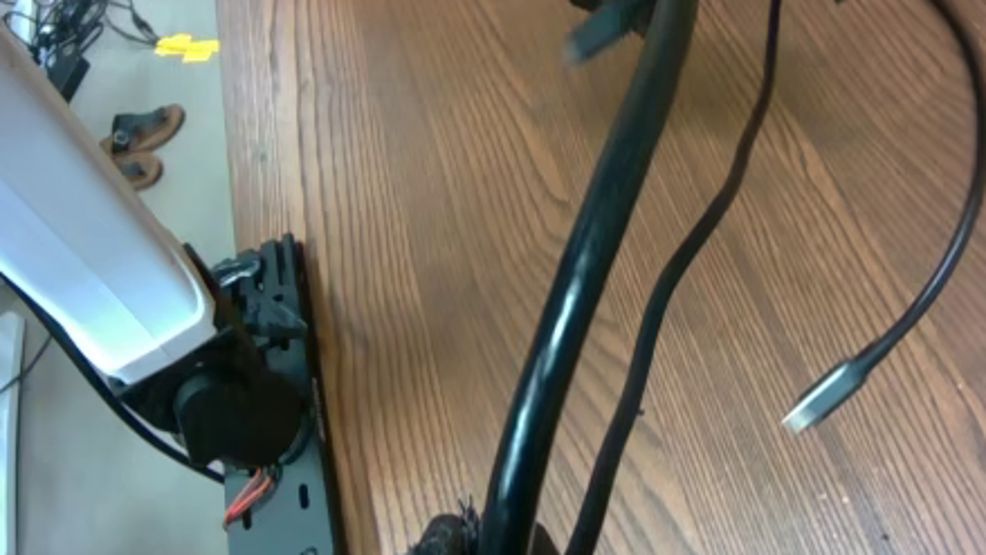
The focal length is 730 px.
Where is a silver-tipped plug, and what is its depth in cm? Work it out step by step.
Position in the image: (834, 389)
Edges: (792, 430), (859, 363)
Size in pixels = √((859 − 792)² + (430 − 363)²) = 95 px
True size ≈ 5.3 cm
Distance = focal length × true size ÷ size in pixels = 730 × 5.3 ÷ 95 = 40.7 cm
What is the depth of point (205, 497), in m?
1.477
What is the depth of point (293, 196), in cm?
60.0
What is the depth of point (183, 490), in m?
1.502
